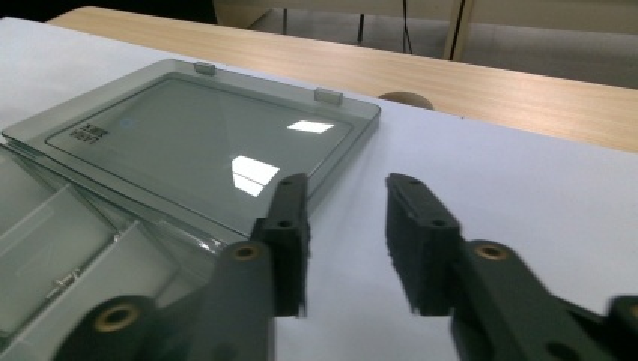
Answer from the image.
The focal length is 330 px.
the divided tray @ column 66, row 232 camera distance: 15.2 cm
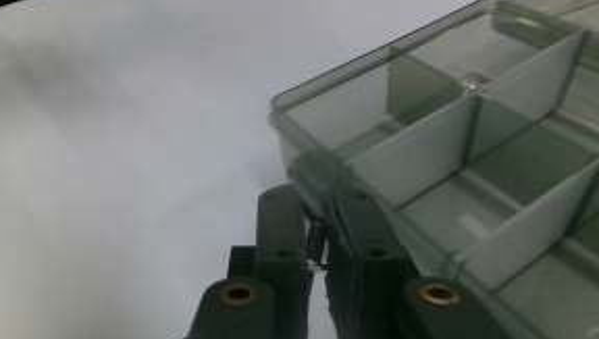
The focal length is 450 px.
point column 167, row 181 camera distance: 21.8 cm
